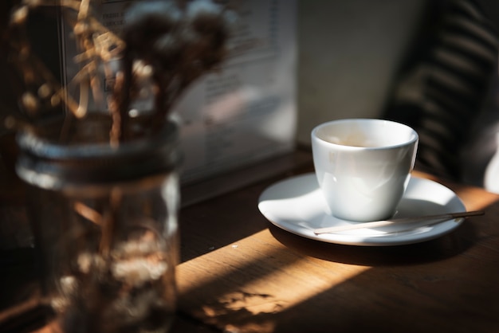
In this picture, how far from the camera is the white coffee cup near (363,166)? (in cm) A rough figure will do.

69

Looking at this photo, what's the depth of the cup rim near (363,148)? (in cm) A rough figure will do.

68

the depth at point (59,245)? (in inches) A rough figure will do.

23

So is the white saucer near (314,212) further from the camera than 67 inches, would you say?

nope

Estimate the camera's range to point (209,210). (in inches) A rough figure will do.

30

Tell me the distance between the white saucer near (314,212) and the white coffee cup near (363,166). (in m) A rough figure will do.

0.07

